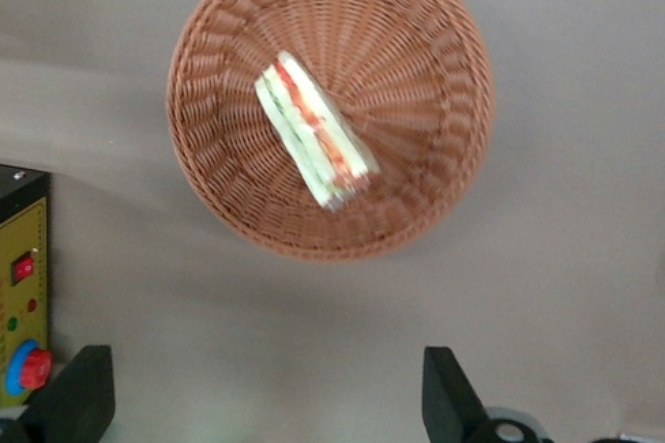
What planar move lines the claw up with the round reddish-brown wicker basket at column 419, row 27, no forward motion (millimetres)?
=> 113 millimeters to the right, then 142 millimeters up.
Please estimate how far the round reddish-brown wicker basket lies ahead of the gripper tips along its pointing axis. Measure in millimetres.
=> 353 millimeters.
